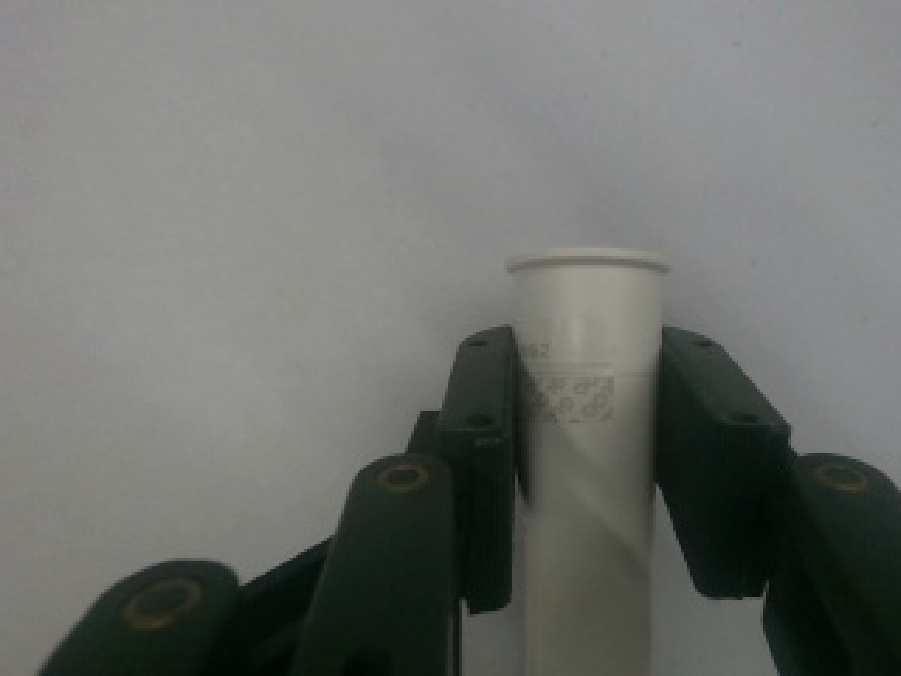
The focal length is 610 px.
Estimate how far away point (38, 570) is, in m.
0.105
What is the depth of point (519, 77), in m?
0.132
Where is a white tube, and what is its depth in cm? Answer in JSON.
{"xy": [589, 423], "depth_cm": 7.6}
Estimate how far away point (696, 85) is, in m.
0.137
